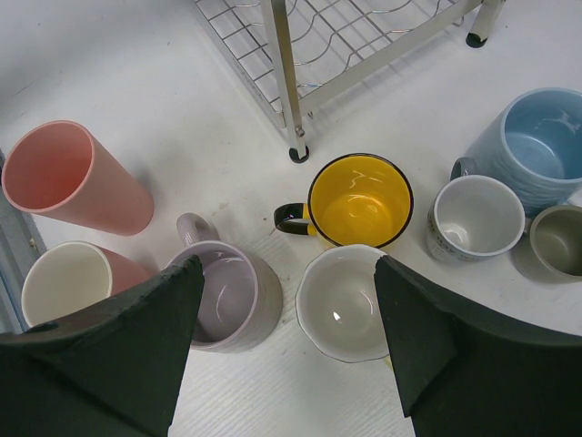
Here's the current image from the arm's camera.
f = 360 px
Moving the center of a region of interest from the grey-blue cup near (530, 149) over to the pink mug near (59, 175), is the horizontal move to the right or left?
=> Left.
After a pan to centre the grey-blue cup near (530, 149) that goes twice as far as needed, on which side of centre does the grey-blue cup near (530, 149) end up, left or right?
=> Left.
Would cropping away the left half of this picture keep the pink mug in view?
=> No.
